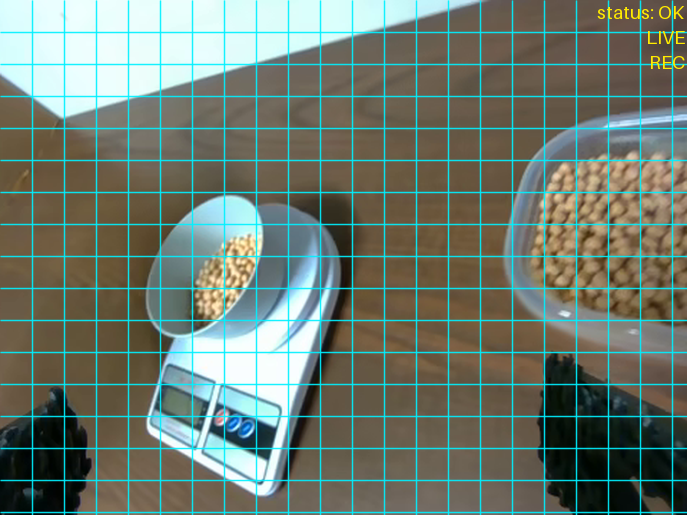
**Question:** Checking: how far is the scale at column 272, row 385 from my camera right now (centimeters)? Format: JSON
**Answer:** {"answer_cm": 34.0}

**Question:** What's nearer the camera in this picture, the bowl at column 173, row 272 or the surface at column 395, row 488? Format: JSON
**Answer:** {"answer": "surface at column 395, row 488"}

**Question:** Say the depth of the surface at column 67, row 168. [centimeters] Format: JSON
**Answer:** {"answer_cm": 79.5}

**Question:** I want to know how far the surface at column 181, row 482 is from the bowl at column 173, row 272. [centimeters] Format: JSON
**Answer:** {"answer_cm": 17.3}

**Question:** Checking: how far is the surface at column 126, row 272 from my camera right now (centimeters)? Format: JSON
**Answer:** {"answer_cm": 54.6}

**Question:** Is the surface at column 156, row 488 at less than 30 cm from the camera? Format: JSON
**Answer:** {"answer": false}

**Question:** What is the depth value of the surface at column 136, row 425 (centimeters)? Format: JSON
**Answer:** {"answer_cm": 42.1}

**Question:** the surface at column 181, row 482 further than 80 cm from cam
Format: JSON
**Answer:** {"answer": false}

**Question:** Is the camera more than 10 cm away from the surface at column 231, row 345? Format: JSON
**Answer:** {"answer": true}

